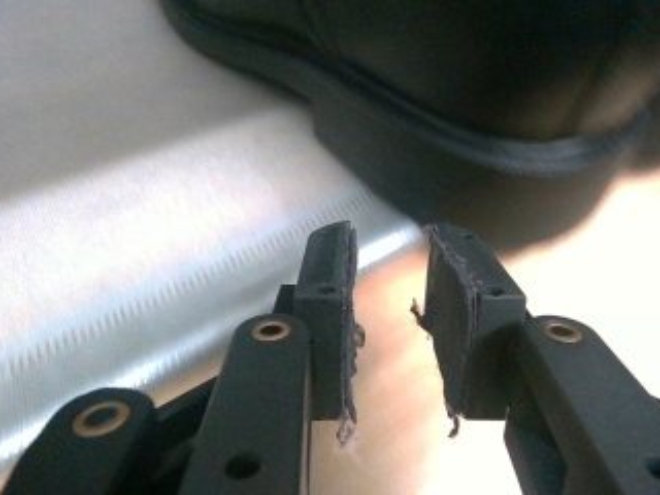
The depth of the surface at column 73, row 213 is 151 mm.
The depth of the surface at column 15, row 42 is 196 mm.
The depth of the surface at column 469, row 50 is 101 mm.
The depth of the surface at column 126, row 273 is 139 mm.
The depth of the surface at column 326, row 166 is 167 mm.
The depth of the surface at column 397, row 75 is 122 mm.
